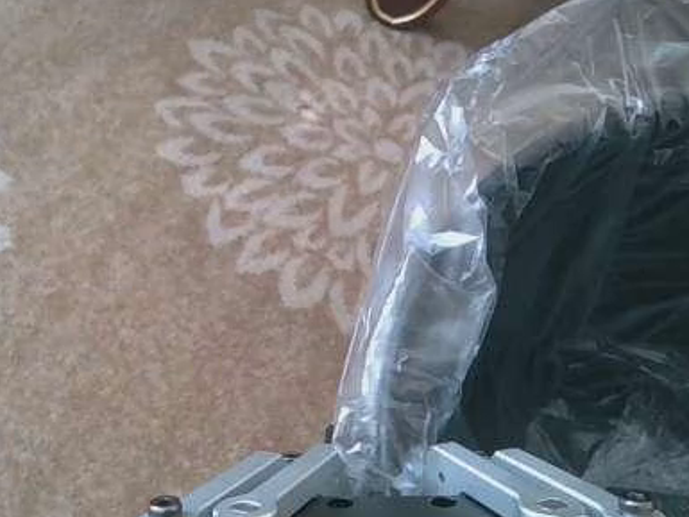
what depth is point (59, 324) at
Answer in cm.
51.2 cm or so.
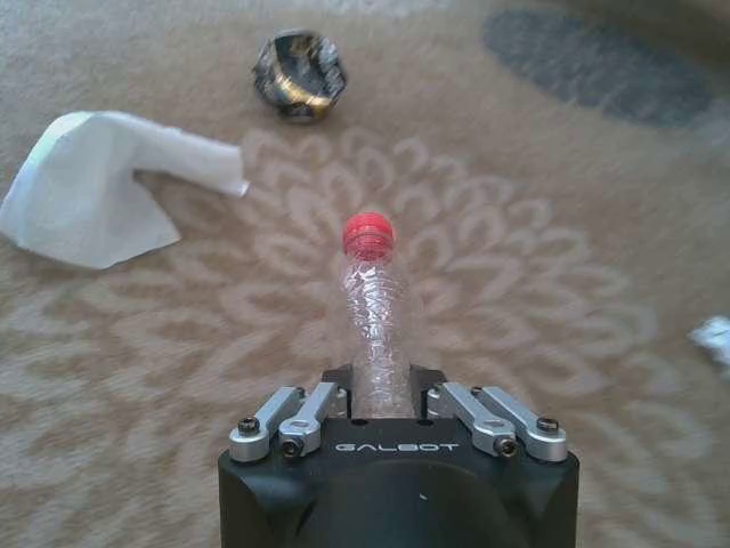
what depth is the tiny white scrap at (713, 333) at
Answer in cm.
32.9 cm or so.
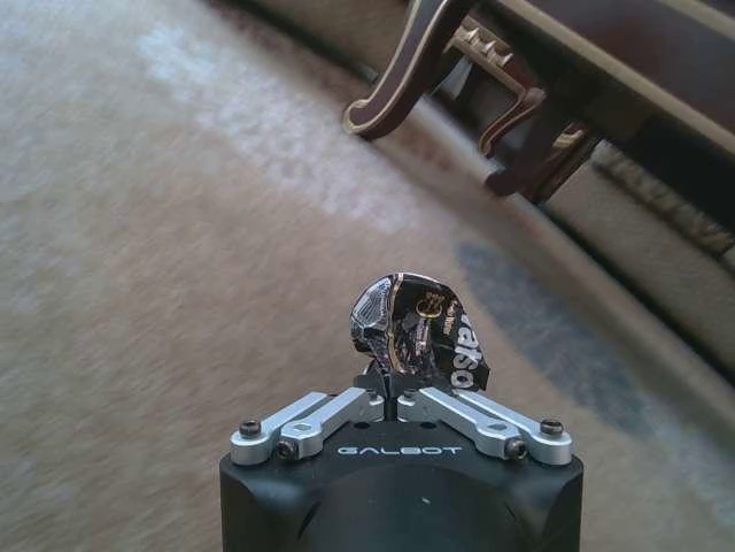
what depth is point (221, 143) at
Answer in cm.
45.0 cm or so.
